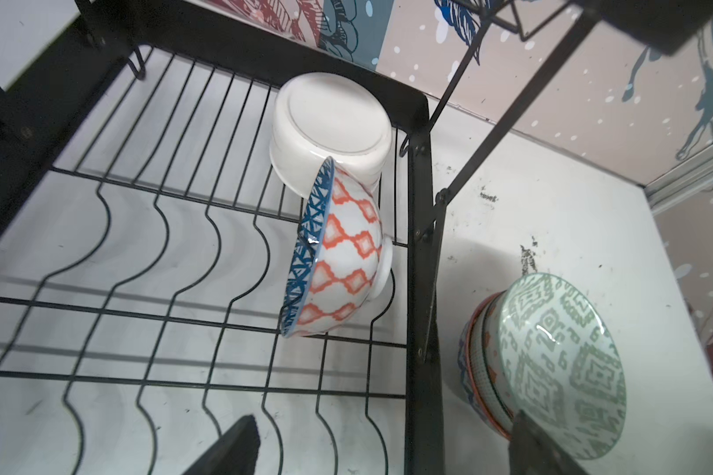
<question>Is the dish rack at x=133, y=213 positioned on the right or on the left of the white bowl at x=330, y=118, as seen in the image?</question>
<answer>left</answer>
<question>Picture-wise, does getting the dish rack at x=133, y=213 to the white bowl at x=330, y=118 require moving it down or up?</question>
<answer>up</answer>
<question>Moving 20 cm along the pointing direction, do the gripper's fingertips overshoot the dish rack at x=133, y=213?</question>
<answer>yes</answer>
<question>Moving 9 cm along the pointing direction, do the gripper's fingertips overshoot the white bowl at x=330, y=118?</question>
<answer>no</answer>
